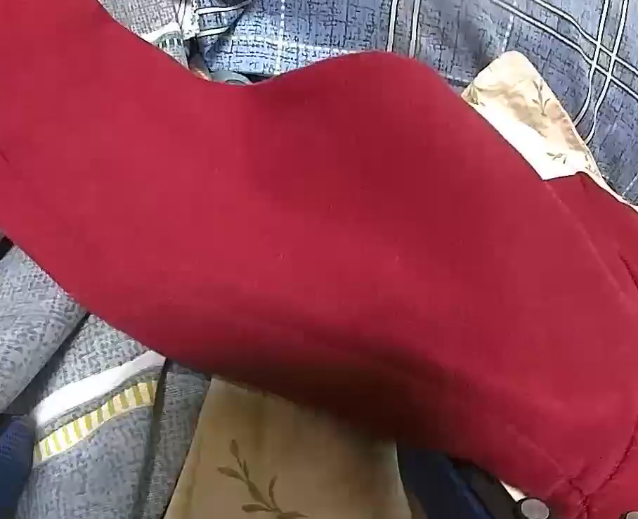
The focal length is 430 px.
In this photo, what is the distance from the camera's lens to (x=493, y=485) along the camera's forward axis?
80 mm

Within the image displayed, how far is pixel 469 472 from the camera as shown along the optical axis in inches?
3.31

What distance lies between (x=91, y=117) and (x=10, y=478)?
0.379 ft

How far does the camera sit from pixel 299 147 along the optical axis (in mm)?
136

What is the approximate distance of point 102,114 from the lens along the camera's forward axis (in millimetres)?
130

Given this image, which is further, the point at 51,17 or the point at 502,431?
the point at 51,17

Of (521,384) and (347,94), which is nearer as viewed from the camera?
(521,384)

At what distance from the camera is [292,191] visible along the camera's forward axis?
12.9cm

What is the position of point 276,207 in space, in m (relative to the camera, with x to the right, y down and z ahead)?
(-0.012, -0.015, 0.125)

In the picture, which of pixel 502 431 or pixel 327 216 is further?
pixel 327 216

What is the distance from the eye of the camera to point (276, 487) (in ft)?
0.291

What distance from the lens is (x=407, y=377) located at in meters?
0.100

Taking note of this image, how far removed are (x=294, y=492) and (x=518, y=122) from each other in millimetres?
246

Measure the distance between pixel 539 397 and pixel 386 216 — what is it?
6.5 centimetres

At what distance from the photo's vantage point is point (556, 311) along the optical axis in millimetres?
110

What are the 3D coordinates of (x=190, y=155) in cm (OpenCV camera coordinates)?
(-4.0, -3.4, 13.3)

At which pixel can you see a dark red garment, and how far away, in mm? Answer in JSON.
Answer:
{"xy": [236, 226], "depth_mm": 119}

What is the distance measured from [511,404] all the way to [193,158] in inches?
4.60
